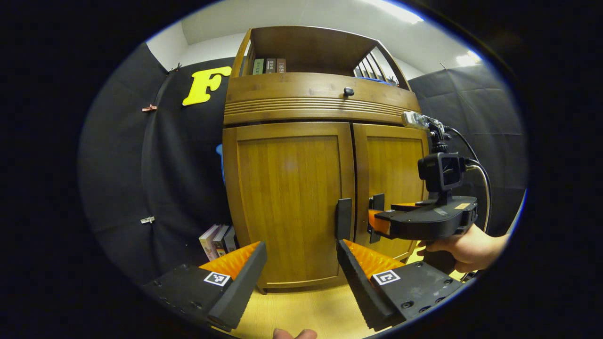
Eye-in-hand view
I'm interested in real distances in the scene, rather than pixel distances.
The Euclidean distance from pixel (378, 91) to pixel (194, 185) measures 92.1 centimeters.
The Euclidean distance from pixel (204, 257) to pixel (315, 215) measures 88.9 centimeters.
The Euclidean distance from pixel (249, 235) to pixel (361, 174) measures 31.5 centimeters.
